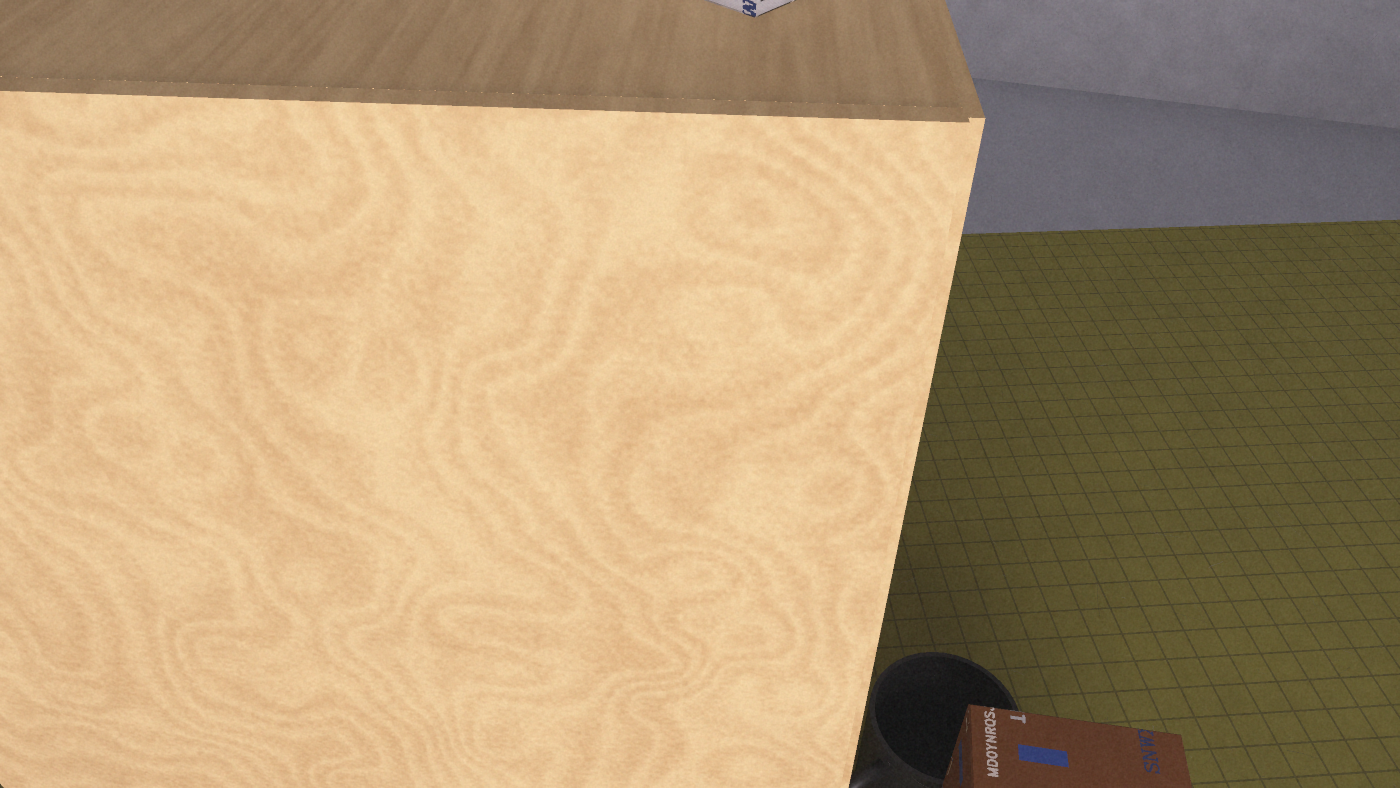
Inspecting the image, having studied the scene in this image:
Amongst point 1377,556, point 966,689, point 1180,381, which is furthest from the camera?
point 1180,381

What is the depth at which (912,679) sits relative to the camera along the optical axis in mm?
620

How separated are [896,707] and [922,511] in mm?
212

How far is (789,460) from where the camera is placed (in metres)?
0.257

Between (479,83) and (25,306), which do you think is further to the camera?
(25,306)

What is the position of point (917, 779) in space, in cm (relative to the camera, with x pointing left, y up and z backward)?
(-11.7, -20.7, -55.1)

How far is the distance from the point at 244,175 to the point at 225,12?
0.166 feet

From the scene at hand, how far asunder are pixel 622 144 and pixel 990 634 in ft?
1.997

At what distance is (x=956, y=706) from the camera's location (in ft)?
2.072

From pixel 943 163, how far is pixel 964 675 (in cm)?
47.4

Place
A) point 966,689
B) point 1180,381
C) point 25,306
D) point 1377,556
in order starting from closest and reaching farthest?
point 25,306, point 966,689, point 1377,556, point 1180,381

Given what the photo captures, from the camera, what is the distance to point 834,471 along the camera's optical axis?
0.259 m

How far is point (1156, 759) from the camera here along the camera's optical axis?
465mm

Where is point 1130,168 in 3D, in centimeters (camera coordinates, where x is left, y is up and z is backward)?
(-105.4, 55.2, -251.8)

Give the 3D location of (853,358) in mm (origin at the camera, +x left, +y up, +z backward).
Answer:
(-35, 8, -235)

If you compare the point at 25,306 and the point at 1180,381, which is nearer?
the point at 25,306

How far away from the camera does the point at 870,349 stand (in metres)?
0.233

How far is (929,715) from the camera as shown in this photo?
647 mm

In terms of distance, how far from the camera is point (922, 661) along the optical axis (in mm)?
609

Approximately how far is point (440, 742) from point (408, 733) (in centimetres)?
1.1

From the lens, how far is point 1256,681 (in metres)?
0.699

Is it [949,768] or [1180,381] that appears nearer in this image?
[949,768]

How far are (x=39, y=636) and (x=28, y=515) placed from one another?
6.2cm
